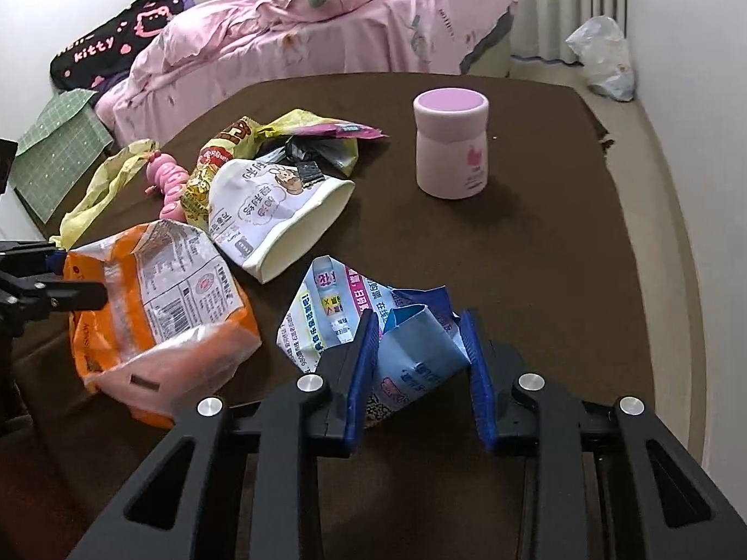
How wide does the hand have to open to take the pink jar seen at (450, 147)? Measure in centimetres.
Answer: 4.8 cm
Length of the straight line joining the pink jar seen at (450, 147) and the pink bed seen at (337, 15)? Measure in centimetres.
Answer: 48.4 cm
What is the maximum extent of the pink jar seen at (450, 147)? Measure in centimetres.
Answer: 7.9 cm
